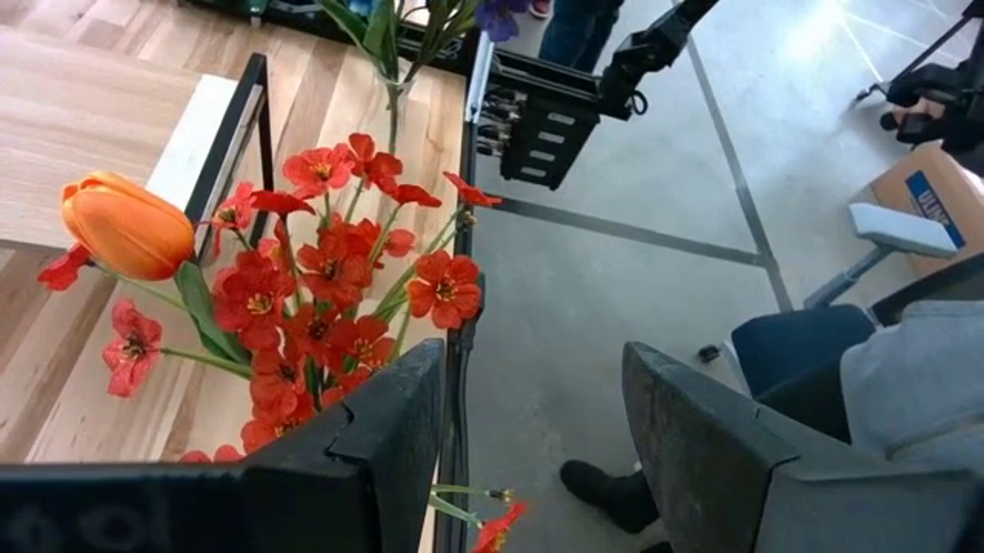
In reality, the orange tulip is 30 mm wide.
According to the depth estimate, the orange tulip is 178 mm from the camera.
